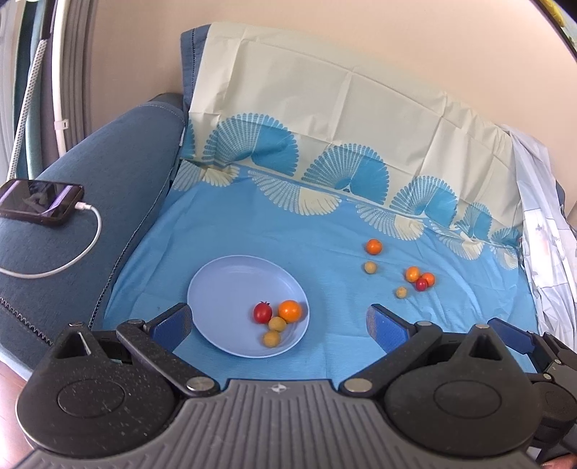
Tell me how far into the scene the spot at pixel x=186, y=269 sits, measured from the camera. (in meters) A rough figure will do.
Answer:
Approx. 0.44 meters
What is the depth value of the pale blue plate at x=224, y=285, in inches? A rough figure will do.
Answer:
Approx. 17 inches
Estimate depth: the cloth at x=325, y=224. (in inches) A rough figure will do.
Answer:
Approx. 26 inches
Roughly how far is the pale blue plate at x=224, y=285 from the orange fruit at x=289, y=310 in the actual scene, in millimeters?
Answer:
Approx. 116 millimeters
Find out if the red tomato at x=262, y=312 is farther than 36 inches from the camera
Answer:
Nope
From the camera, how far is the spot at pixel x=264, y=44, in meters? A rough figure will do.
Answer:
Approx. 0.54 meters
